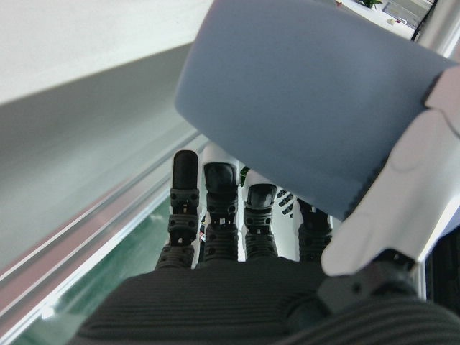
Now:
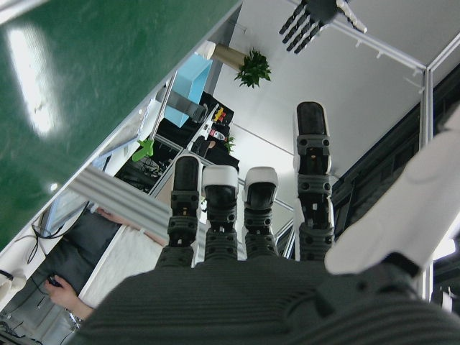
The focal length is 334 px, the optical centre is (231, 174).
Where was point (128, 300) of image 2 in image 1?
on the gripper
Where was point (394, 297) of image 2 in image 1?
on the gripper
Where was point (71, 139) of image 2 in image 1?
out of view
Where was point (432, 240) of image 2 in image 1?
on the gripper
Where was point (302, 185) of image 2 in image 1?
moved
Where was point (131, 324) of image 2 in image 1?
on the gripper
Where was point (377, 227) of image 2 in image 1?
on the gripper
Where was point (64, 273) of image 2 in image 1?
out of view
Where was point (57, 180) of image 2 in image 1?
out of view
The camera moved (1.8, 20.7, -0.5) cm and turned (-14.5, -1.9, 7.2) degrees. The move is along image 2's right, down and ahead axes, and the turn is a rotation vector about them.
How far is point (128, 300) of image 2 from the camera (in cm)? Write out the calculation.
Same point in image 1: it moves with the camera, so can't triangulate
Estimated depth ≈ 9.0 cm
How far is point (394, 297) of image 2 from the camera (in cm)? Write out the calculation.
Same point in image 1: it moves with the camera, so can't triangulate
Estimated depth ≈ 6.7 cm
